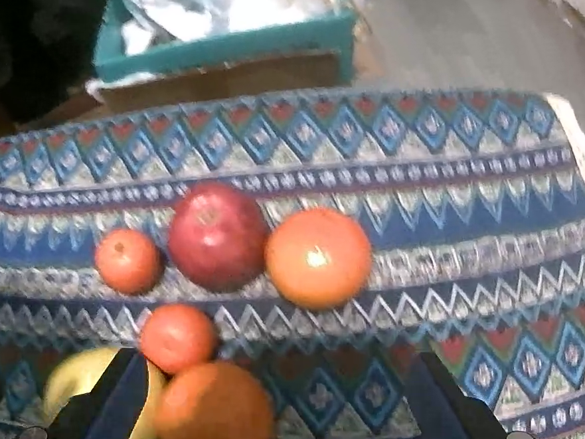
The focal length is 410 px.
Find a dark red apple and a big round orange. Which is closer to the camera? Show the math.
Dark red apple: pixel (216, 234), depth ≈ 24.4 cm
Big round orange: pixel (216, 417), depth ≈ 19.4 cm
Comparison: 19.4 < 24.4
Closer: big round orange
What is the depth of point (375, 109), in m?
0.326
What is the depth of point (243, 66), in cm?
50.0
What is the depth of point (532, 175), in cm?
29.0
